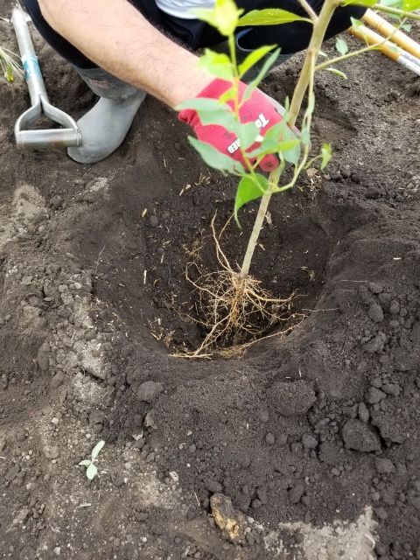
- What's farther from the viewpoint: the gray rubber boot near (105, 115) or the red work glove? Answer in a sentence.
- The gray rubber boot is farther.
- Need the glove cuff's length. Tell me briefly.
- Best guess, 0.09 meters.
- How wide is the shovel shaft from the gripper's point of view? Tell me briefly.
- roughly 0.03 meters
- What gripper opening do I need for the red work glove? Tell me briefly.
- 0.11 meters, roughly.
- Let's figure out how wide the gray rubber boot near (105, 115) is. Tell me briefly.
- Around 0.09 meters, I'd say.
